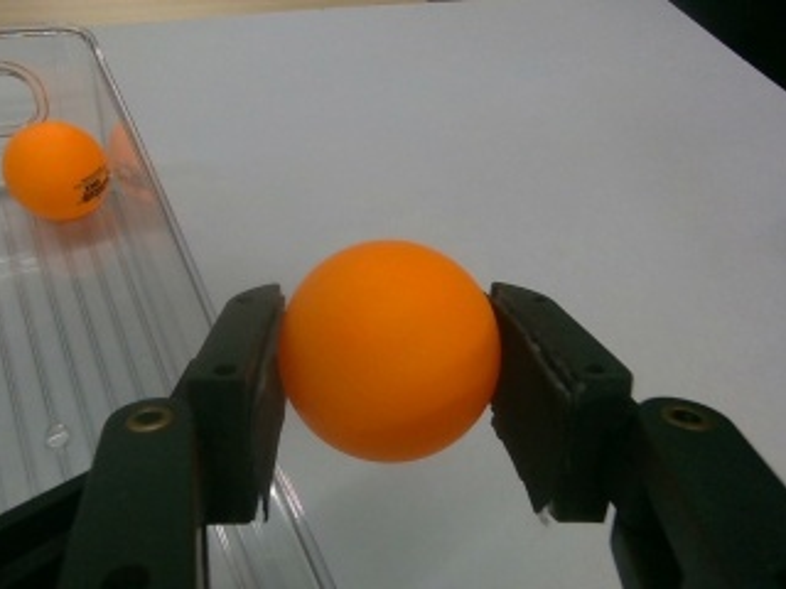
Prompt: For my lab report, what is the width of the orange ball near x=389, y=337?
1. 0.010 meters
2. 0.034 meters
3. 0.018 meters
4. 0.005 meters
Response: 2

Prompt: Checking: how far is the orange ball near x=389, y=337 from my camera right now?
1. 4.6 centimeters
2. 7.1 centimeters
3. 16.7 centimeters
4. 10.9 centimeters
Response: 2

